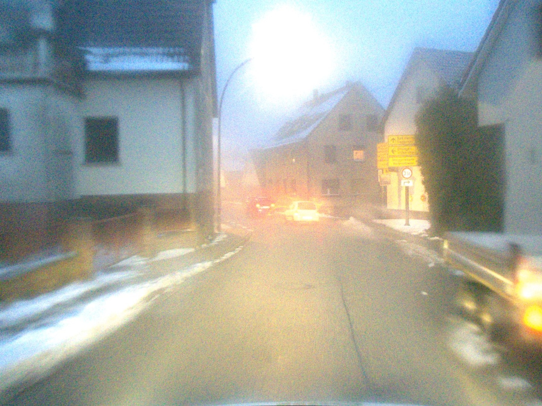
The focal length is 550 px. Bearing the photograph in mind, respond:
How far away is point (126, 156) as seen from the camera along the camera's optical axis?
50.5 feet

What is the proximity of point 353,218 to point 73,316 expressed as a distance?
28.7m

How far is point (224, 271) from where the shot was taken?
11.5 metres

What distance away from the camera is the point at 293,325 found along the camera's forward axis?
6885mm

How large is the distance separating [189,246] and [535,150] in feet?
29.9

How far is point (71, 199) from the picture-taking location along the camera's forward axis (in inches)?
567

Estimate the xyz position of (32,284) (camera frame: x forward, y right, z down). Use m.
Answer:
(7.71, -3.30, 1.08)

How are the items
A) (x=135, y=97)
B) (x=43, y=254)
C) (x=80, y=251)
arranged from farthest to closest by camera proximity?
(x=135, y=97)
(x=80, y=251)
(x=43, y=254)

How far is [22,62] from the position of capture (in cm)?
1519

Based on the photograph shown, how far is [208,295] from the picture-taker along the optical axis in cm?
862

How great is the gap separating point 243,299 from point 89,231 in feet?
10.0

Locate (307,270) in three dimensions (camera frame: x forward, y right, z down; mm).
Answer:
(11945, 808, 1403)

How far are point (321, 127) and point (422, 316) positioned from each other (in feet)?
142

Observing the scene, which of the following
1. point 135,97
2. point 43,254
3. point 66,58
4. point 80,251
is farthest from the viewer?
point 135,97

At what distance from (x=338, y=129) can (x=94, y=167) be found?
36.9 m

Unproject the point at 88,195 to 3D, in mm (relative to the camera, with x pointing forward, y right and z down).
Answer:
(15398, -5066, -200)

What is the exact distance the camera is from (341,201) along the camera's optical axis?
50431 mm

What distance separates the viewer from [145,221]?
1299cm

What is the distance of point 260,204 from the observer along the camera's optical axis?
147ft

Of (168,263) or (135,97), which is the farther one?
(135,97)

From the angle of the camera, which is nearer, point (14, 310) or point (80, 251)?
point (14, 310)

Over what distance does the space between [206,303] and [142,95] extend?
8.88 m

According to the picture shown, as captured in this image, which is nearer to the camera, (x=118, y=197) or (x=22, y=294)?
(x=22, y=294)
